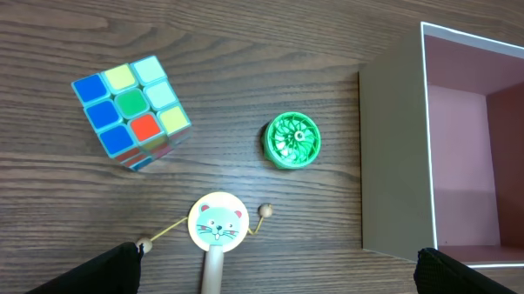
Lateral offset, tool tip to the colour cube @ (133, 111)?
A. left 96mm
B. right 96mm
A
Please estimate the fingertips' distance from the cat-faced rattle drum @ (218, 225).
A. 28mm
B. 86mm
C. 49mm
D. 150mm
D
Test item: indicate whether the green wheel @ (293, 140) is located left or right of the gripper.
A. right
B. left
A
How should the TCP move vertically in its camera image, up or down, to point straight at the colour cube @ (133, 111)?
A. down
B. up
B
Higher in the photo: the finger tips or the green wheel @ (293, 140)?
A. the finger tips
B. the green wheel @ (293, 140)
B
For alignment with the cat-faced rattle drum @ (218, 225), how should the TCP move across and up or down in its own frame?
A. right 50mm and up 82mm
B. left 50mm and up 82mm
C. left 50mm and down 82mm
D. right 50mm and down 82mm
C
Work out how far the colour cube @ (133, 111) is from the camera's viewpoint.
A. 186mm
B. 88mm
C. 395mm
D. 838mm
A
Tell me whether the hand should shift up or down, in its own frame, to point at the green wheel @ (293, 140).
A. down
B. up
A
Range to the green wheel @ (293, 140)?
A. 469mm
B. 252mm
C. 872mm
B
